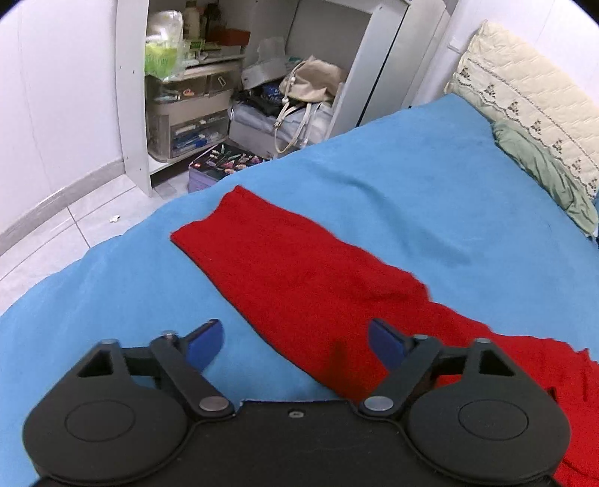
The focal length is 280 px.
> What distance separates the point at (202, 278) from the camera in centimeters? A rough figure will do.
Approximately 19 cm.
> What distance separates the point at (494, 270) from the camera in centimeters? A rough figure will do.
Approximately 31 cm.
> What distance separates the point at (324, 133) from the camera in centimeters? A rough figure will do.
Approximately 72 cm.
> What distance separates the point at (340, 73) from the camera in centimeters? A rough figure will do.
Approximately 59 cm.
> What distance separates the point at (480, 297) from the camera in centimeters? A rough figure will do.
Approximately 27 cm.
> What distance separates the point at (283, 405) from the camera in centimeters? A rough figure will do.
Approximately 6 cm.
